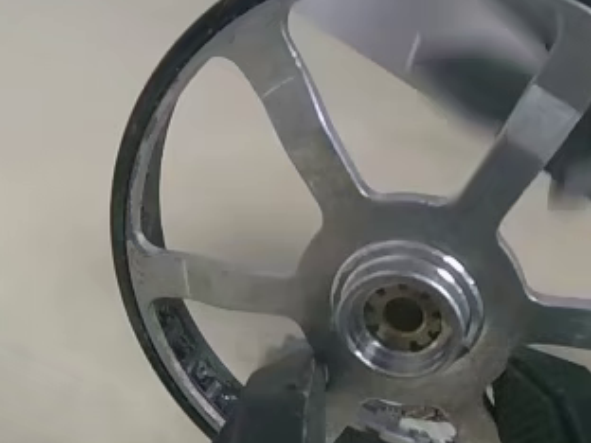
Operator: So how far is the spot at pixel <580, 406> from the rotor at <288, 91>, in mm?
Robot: 48 millimetres
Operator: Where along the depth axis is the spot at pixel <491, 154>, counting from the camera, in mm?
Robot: 87 millimetres
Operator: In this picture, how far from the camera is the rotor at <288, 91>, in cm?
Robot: 9.0 centimetres
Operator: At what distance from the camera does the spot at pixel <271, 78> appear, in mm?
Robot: 90 millimetres
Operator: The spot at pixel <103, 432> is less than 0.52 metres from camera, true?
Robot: yes
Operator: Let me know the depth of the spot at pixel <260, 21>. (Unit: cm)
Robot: 8.9 centimetres
